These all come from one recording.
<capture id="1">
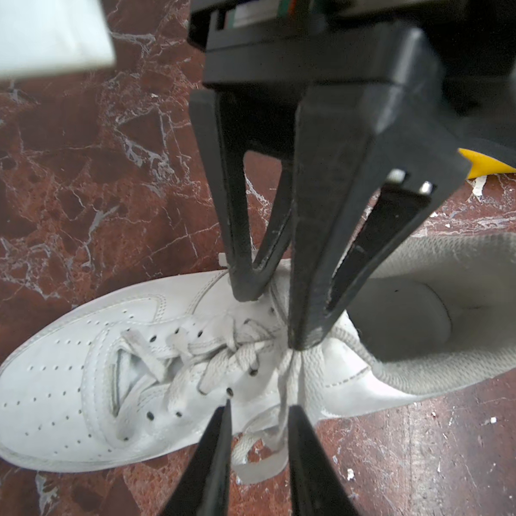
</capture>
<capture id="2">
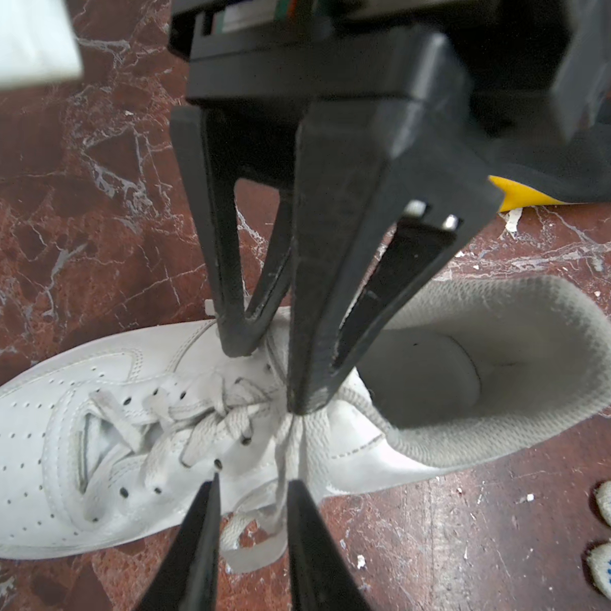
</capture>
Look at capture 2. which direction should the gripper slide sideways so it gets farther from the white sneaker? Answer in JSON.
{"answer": "right"}
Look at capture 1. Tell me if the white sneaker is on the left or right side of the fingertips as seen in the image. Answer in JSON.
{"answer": "left"}
